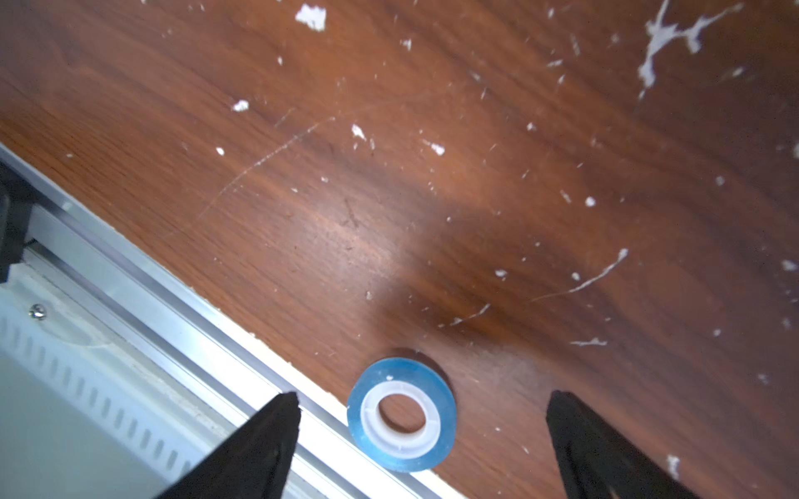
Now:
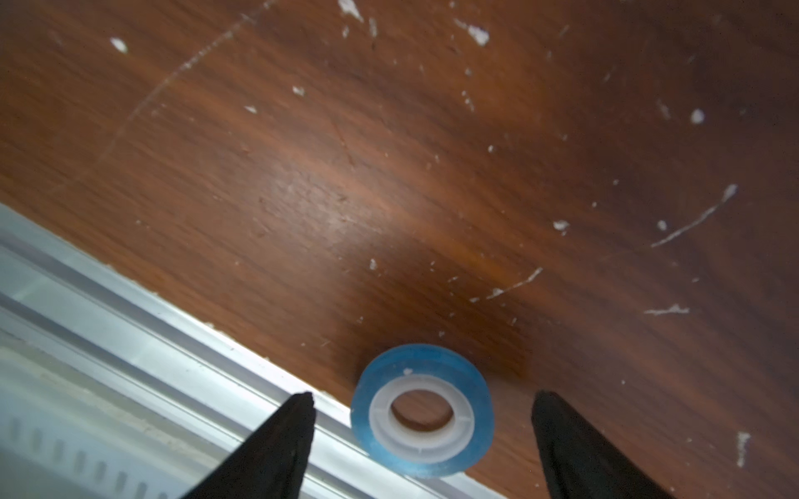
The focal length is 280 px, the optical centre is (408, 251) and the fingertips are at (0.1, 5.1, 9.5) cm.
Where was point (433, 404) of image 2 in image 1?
[410, 408]
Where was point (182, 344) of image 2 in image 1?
[231, 349]
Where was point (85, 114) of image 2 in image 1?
[194, 191]
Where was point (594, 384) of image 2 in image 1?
[536, 401]
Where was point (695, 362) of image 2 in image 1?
[619, 388]
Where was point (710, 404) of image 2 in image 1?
[638, 427]
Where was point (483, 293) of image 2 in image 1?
[447, 321]
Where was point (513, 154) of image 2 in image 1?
[464, 223]
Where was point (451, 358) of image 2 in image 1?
[424, 371]
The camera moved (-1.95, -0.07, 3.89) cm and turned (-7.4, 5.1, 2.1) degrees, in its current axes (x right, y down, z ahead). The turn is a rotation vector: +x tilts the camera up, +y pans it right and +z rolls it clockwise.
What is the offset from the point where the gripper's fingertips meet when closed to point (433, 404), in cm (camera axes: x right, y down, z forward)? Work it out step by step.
Same point in image 1: (410, 408)
Lens distortion: small
Corrected for the turn = (410, 408) rotated by (7.4, -5.1, -2.1) degrees = (390, 364)
Disparity in x = 390 − 433 = -43 px
Pixels from centre = 390 − 408 = -18 px
Depth = (focal length × move right − pixels from centre × move ahead) / disparity = (280 × (-1.95) − (-18) × 3.89) / (-43) = (-546 − (-70.02)) / (-43) = -475.98 / (-43) = 11.1 cm
Right of the camera ≈ 1.0 cm
Down from the camera ≈ 5.7 cm
From the fingertips = (right, down, depth) − fingertips = (1.0, 5.7, 11.1) − (0.1, 5.1, 9.5) = (0.9, 0.6, 1.6) cm
Would the fingertips close on that exact spot? maybe
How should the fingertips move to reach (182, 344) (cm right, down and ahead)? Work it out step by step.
Same point in image 1: (231, 349)
Lens distortion: small, but non-square pixels can throw off triangulation
Depth ≈ 11.5 cm
Right of the camera ≈ -9.4 cm
Down from the camera ≈ 3.6 cm
From the fingertips = (right, down, depth) − fingertips = (-9.4, 3.6, 11.5) − (0.1, 5.1, 9.5) = (-9.5, -1.5, 2.0) cm
Would the fingertips close on that exact spot? no
